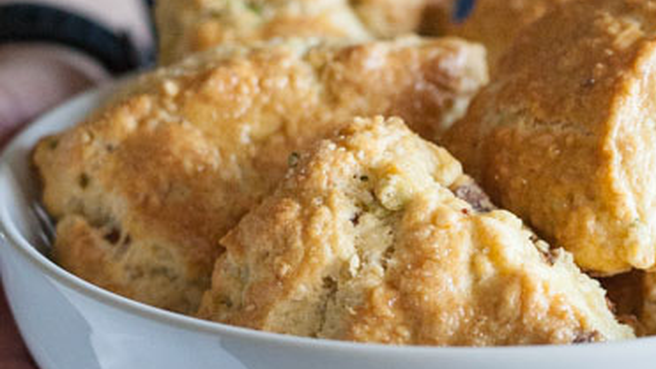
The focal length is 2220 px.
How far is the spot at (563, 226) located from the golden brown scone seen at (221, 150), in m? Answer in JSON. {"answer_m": 0.083}
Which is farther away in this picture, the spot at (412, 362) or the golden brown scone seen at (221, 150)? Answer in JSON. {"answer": "golden brown scone seen at (221, 150)"}
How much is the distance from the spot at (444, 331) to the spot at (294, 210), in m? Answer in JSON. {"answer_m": 0.043}
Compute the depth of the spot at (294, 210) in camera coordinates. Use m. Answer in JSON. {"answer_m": 0.478}
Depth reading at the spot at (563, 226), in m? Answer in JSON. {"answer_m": 0.486}
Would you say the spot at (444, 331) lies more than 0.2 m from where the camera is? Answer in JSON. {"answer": true}
